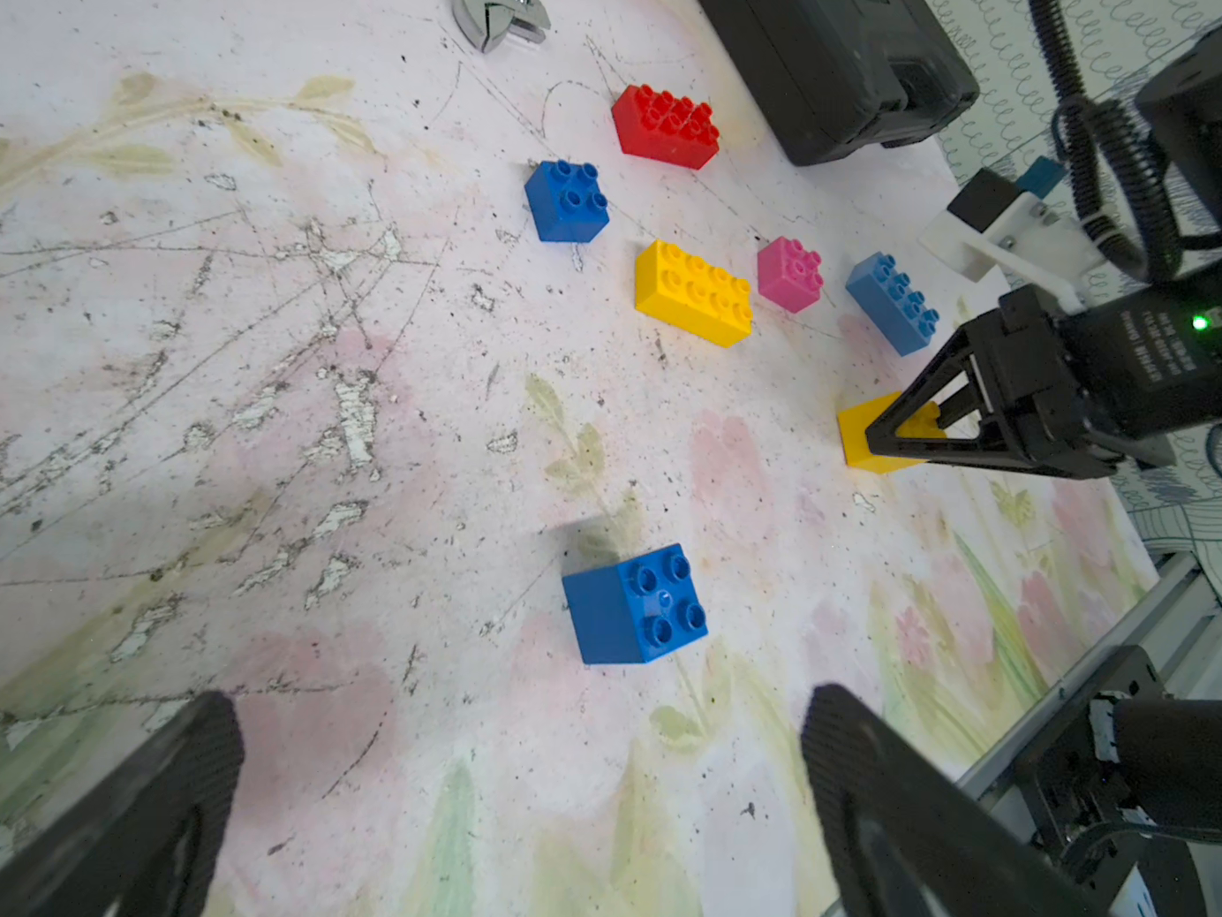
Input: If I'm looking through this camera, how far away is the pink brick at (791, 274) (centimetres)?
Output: That's 35.8 cm.
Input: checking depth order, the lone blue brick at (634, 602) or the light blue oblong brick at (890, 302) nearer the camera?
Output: The lone blue brick is the nearer one.
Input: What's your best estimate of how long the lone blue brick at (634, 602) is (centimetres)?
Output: Roughly 4.8 cm at its longest.
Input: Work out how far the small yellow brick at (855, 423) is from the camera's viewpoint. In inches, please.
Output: Somewhere near 14.0 in.
